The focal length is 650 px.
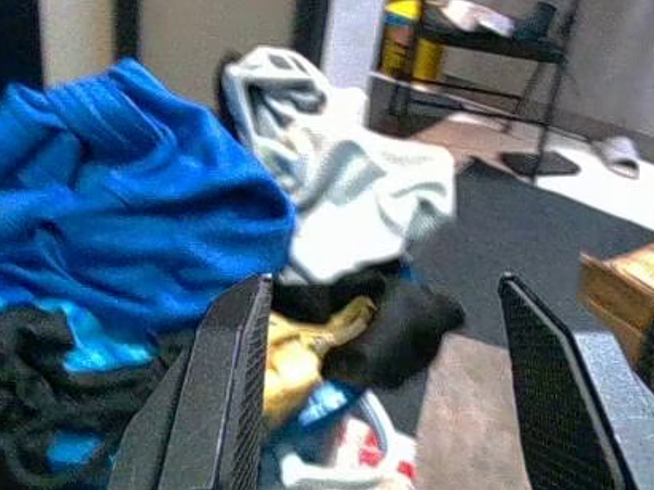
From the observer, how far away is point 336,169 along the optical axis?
0.38 metres

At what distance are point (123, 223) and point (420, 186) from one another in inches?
6.81

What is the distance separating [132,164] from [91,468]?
0.13m

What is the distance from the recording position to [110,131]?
12.97 inches

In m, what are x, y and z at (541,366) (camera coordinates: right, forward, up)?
(0.030, 0.093, -0.017)

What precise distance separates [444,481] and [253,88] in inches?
28.53

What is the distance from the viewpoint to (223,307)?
9.4cm

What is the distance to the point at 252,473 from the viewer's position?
0.296 feet

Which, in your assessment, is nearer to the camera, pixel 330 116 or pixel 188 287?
pixel 188 287

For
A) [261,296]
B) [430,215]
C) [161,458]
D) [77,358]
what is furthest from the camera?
[430,215]

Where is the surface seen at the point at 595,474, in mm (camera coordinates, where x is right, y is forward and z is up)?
(30, 75, -26)

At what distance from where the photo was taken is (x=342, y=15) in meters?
1.23

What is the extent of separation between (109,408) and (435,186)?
217mm

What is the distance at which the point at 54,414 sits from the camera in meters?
0.25

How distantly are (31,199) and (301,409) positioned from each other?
0.526ft

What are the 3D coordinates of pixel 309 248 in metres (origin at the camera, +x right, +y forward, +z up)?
(-0.009, 0.338, -0.002)

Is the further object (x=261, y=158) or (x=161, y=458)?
(x=261, y=158)

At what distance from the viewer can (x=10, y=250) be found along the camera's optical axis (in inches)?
12.06

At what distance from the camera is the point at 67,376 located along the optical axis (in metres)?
0.27

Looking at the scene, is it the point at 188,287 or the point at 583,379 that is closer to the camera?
the point at 583,379

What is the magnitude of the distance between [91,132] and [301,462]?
0.20 m

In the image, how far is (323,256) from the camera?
337 millimetres

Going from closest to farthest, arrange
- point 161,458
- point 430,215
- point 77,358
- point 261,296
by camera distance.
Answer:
point 161,458, point 261,296, point 77,358, point 430,215
